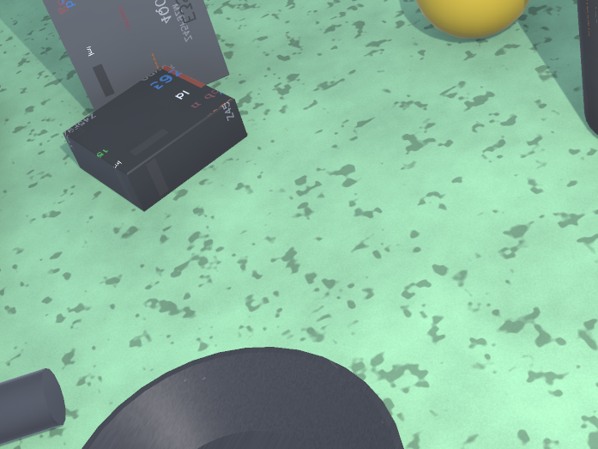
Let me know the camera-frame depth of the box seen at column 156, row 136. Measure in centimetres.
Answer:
54.9
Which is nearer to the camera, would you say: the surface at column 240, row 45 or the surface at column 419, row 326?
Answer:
surface at column 419, row 326
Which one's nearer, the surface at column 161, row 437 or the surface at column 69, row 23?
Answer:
surface at column 161, row 437
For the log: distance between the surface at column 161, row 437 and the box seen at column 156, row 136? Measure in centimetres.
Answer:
19.6
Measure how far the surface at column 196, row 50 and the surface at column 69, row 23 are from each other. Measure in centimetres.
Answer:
8.1
